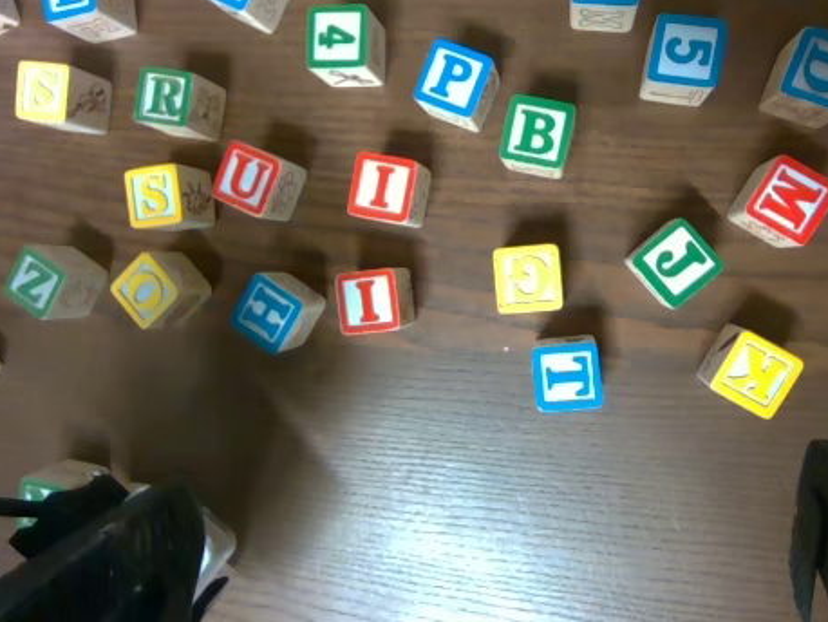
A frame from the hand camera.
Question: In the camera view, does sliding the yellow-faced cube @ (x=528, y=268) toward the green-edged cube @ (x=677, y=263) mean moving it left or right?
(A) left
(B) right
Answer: (B) right

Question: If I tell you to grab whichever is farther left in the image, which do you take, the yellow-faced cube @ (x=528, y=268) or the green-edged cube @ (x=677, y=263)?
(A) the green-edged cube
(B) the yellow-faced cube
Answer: (B) the yellow-faced cube

